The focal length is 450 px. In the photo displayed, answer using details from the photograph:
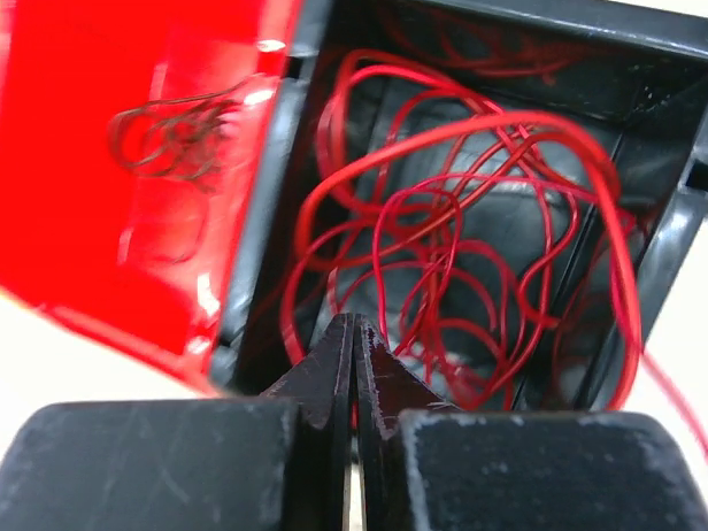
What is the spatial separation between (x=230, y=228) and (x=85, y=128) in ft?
0.37

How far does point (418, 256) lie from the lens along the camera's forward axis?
0.20m

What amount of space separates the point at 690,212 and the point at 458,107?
10.6cm

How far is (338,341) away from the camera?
11.4cm

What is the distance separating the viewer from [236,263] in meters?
0.15

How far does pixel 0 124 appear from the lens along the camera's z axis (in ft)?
0.57

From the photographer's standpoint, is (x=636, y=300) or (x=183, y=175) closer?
(x=636, y=300)

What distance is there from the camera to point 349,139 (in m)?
0.18

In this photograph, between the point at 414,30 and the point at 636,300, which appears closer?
the point at 636,300

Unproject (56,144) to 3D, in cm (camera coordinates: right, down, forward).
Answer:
(-12.9, -5.3, 19.5)

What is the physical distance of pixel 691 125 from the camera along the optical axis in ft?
0.36

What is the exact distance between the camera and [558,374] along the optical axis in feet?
0.49

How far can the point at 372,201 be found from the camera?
0.20 metres

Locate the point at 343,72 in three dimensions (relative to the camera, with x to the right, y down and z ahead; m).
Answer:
(-0.003, -0.061, 0.144)

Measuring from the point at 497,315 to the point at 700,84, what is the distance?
11.2 centimetres

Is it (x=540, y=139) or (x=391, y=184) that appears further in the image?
(x=391, y=184)

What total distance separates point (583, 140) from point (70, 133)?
20.5cm
